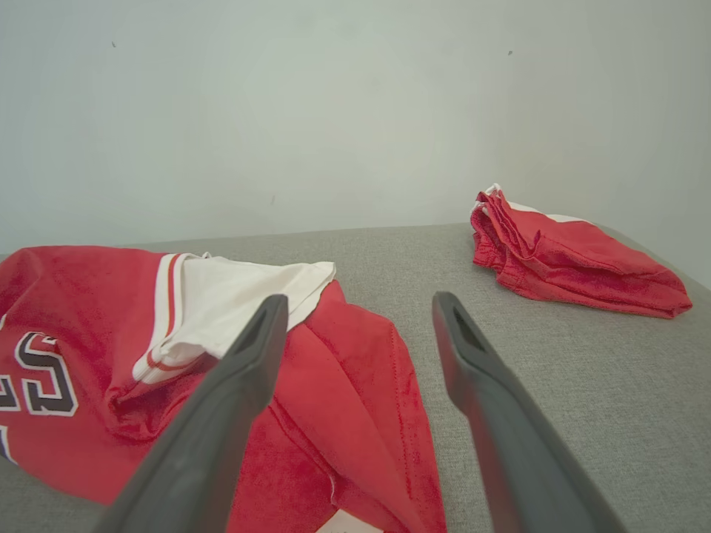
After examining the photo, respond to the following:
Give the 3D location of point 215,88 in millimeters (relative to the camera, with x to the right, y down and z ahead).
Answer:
(-206, -262, 538)

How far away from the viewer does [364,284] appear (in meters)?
0.344

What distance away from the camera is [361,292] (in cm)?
33.2

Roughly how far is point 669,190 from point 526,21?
39.6 cm

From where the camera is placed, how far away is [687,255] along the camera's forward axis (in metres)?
0.670

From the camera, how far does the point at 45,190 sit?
615 mm

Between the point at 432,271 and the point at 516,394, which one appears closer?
the point at 516,394

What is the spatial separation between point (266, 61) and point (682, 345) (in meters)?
0.579

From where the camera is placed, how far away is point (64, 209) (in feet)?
2.071

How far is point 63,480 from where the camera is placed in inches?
7.06

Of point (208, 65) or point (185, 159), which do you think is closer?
point (208, 65)

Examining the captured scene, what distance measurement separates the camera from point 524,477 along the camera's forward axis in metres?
0.059

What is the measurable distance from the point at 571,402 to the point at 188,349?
0.232 meters

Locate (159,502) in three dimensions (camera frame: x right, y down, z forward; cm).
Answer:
(-3.0, 3.6, 5.6)

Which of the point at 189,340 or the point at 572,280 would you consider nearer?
the point at 189,340

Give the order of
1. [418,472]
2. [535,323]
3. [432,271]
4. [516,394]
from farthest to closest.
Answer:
1. [432,271]
2. [535,323]
3. [418,472]
4. [516,394]

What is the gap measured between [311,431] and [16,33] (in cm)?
69.3

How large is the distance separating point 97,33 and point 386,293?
55.2 centimetres

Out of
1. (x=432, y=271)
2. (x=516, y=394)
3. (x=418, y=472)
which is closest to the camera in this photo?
(x=516, y=394)

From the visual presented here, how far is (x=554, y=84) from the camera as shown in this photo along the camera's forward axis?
52.9cm

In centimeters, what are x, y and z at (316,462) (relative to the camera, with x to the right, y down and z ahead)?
(-2.1, 10.4, 19.5)

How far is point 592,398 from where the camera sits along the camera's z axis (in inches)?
8.86

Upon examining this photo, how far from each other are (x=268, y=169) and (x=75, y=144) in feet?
0.993
